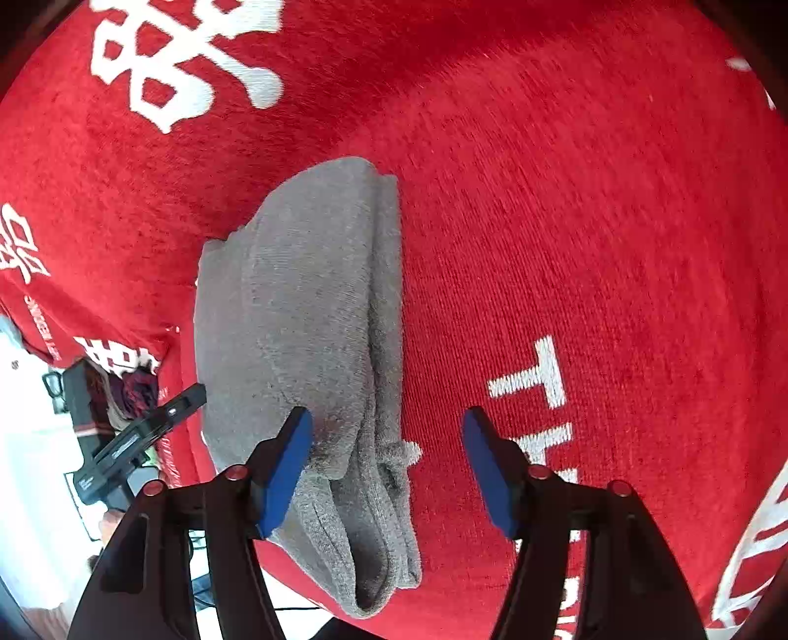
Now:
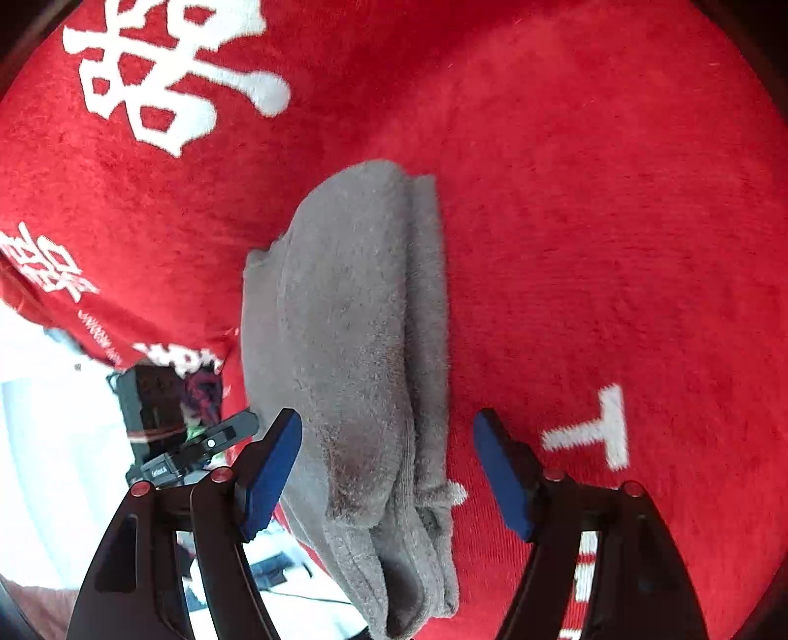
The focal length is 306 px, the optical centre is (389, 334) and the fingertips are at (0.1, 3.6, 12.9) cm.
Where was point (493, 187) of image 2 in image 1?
[446, 186]
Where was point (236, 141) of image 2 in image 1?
[223, 127]
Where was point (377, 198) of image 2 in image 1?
[352, 187]
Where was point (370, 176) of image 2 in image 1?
[347, 168]
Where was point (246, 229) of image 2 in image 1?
[209, 217]
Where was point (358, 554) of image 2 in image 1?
[324, 513]
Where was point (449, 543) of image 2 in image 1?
[408, 504]
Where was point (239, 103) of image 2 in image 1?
[236, 92]
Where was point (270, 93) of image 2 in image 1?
[265, 88]
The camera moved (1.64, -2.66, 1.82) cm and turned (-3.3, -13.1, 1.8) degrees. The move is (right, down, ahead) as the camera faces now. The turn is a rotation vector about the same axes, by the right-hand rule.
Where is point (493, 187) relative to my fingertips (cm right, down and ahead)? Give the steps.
Same point in image 1: (446, 186)
Lens distortion: large, but it has little effect on this depth
Corrected for the turn = (446, 186) rotated by (3.3, 13.1, -1.8) degrees = (521, 149)
Disparity in y = 149 - 187 = -38 px
Pixels from centre = 149 - 334 = -185 px
Depth = (focal length * move down - pixels from centre * move ahead) / disparity = (306 * (-2.66) - (-185) * 1.82) / (-38) = (-813.96 - (-336.7)) / (-38) = -477.26 / (-38) = 12.6 cm
Right of the camera ~ 4.9 cm
Down from the camera ~ -7.0 cm
Offset = (right, down, depth) - fingertips = (4.9, -7.0, 12.6) - (0.1, 3.6, 12.9) = (4.8, -10.6, -0.3) cm
Between the fingers? no
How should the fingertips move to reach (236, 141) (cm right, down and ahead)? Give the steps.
Same point in image 1: (223, 127)
Lens distortion: too large to triangulate
Depth by eye ~ 16.0 cm
Right of the camera ~ -10.6 cm
Down from the camera ~ -13.4 cm
Offset = (right, down, depth) - fingertips = (-10.6, -13.4, 16.0) - (0.1, 3.6, 12.9) = (-10.7, -17.0, 3.1) cm
Between the fingers? no
